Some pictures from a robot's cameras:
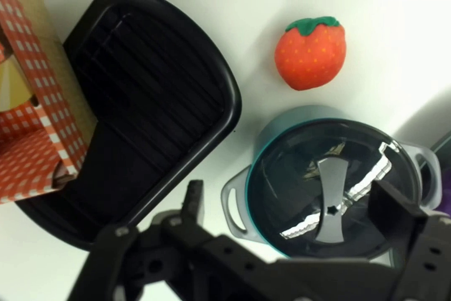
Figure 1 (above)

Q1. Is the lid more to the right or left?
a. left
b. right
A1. b

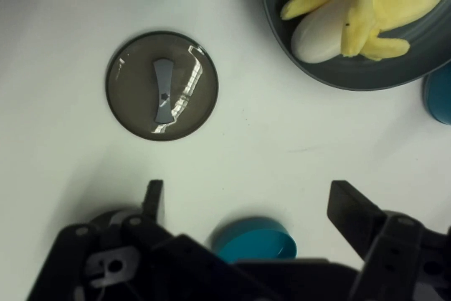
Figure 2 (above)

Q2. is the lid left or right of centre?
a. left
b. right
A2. a

